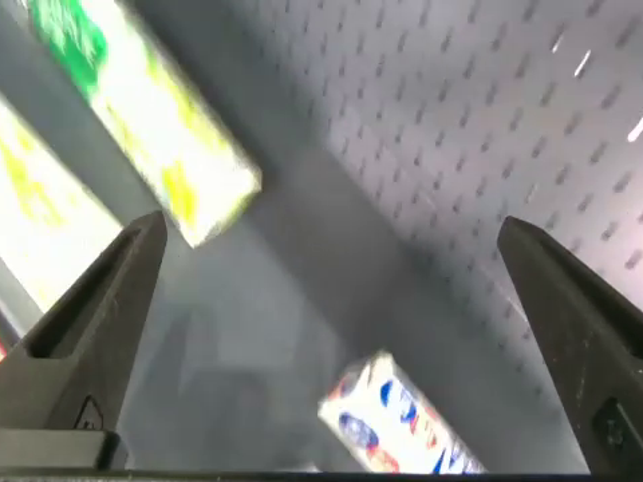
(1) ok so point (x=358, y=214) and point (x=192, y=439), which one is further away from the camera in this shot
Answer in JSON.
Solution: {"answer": "point (x=358, y=214)"}
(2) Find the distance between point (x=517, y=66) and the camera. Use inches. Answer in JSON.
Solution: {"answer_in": 11.6}
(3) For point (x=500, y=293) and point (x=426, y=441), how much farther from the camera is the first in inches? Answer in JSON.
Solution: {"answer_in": 4.4}
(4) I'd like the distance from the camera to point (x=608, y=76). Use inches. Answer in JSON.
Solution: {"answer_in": 10.7}
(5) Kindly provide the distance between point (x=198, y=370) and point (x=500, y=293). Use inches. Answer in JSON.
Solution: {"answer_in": 10.2}
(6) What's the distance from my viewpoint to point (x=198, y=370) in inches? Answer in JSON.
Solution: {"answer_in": 10.0}
